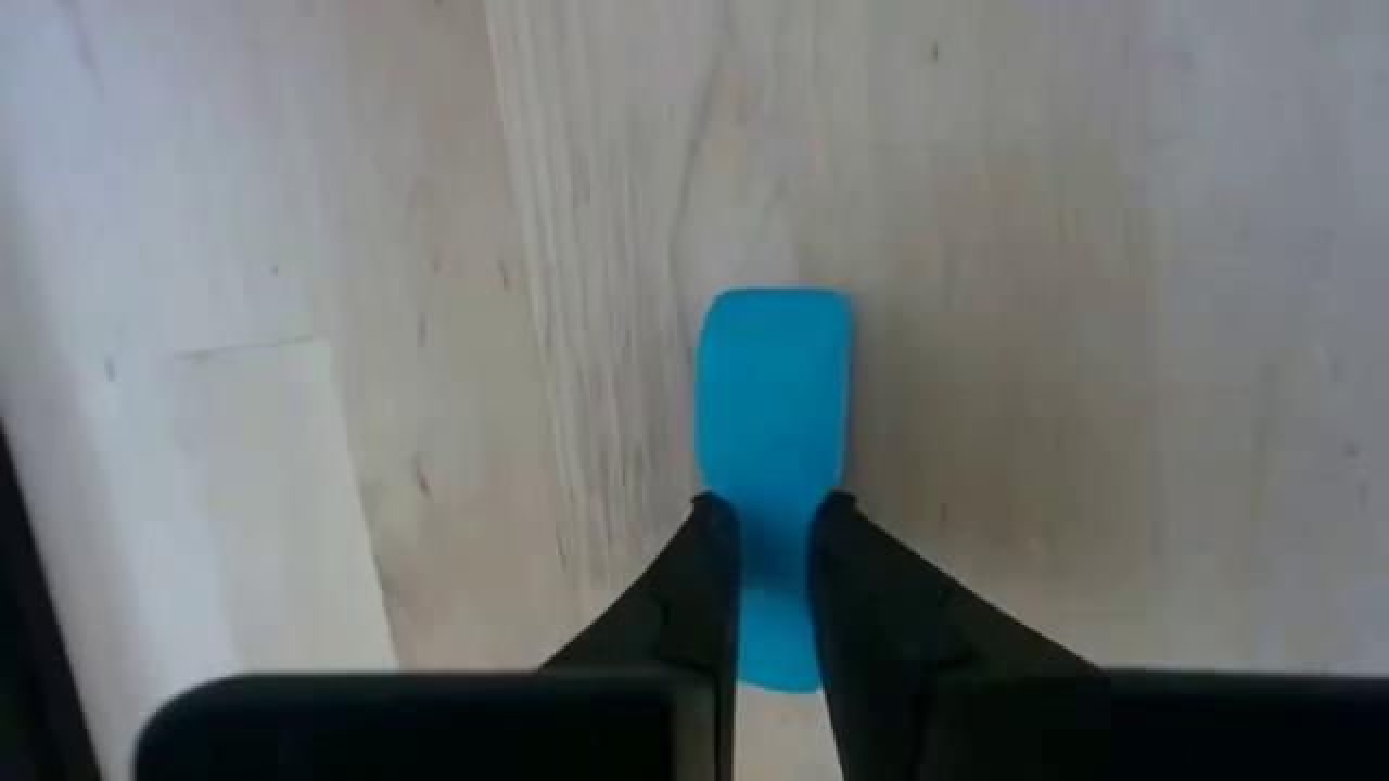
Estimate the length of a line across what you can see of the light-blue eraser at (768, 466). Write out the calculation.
Real span ≈ 5.4 cm
Edges: (760, 683), (775, 289)
Apparent span = √((775 - 760)² + (683 - 289)²) = 394 px
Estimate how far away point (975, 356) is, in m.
0.089
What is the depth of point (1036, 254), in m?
0.084
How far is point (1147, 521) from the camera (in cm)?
8.6
